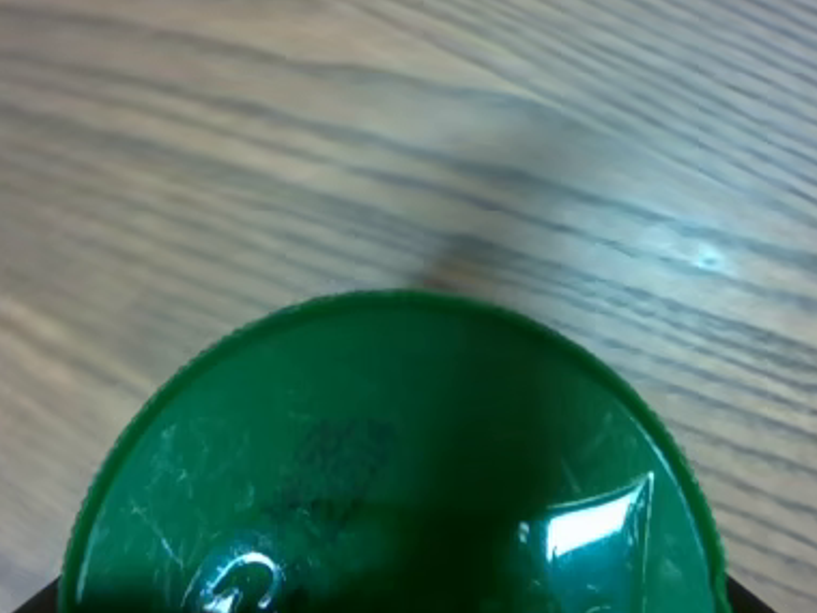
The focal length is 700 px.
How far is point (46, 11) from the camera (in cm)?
20.1
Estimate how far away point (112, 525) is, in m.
0.066
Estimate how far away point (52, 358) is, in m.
0.208
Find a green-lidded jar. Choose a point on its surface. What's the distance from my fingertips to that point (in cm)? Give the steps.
Where the fingertips would meet: at (415, 576), depth ≈ 9.5 cm
Green-lidded jar: at (396, 525), depth ≈ 6.7 cm
Forward = object depth - fingertip depth = 6.7 - 9.5 = -2.8 cm
Right of the fingertips ≈ -0.2 cm
Down from the fingertips ≈ -1.5 cm
Total distance = √(forward² + right² + down²) = √((-2.8)² + (-0.2)² + (-1.5)²) = 3.2 cm
